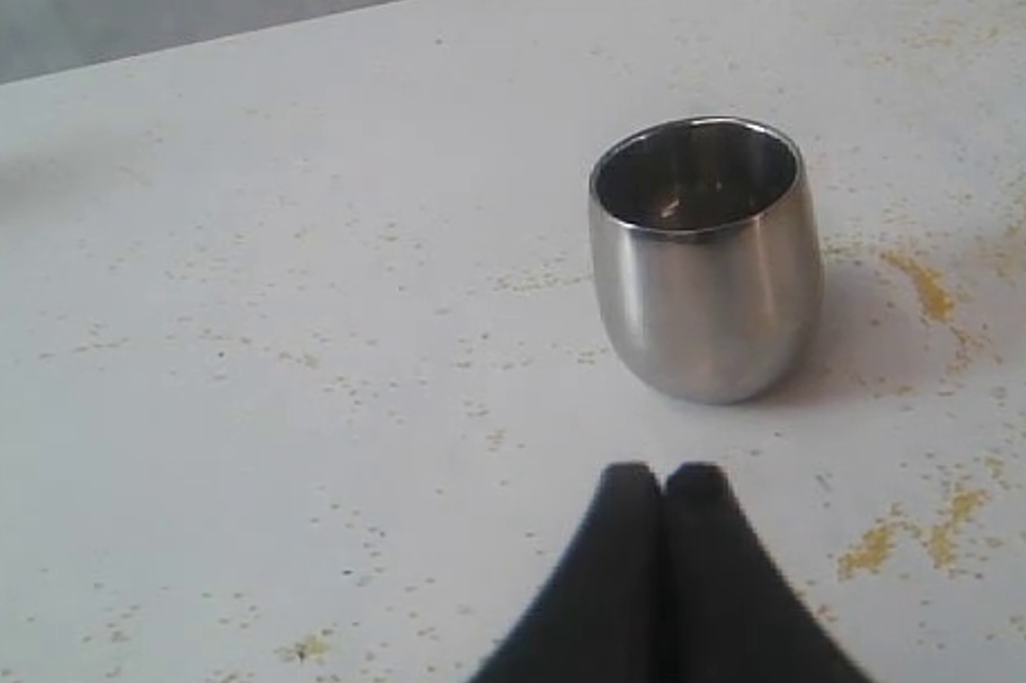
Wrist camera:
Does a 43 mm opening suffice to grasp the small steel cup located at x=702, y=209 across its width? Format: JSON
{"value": false}
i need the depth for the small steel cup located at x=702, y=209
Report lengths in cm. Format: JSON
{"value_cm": 36.7}
